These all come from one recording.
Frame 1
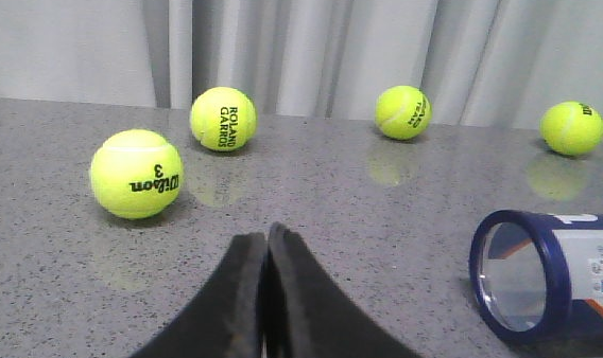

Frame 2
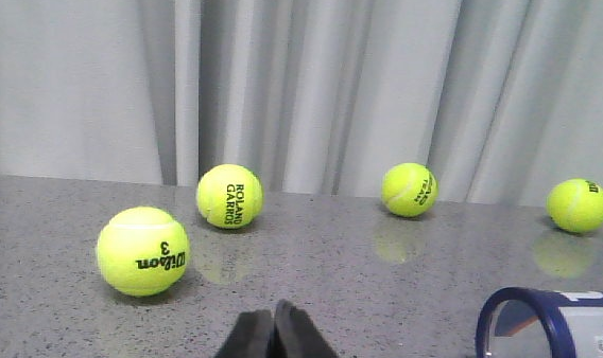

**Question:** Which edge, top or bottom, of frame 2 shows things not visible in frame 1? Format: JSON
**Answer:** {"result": "top"}

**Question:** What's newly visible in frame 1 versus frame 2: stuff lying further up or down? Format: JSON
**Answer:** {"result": "down"}

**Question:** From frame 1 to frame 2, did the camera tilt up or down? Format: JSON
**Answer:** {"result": "up"}

